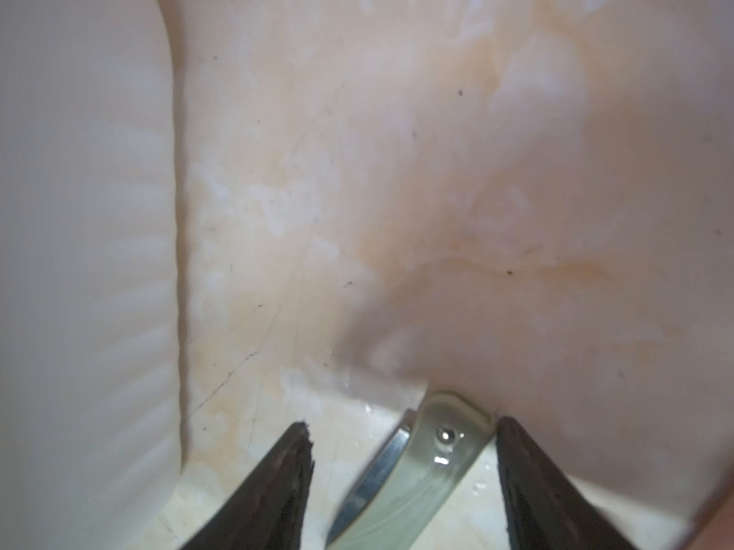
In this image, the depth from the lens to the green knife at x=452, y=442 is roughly 10 cm.
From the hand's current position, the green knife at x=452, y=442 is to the right.
